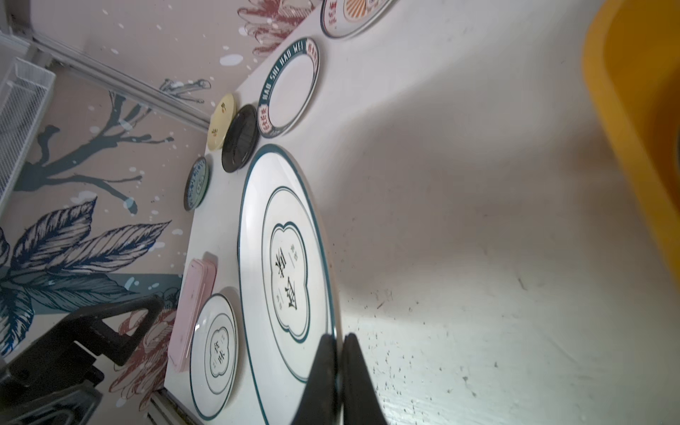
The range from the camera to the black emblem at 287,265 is 16.6cm.
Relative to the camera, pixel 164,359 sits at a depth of 63.1cm.
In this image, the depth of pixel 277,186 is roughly 16.5cm.
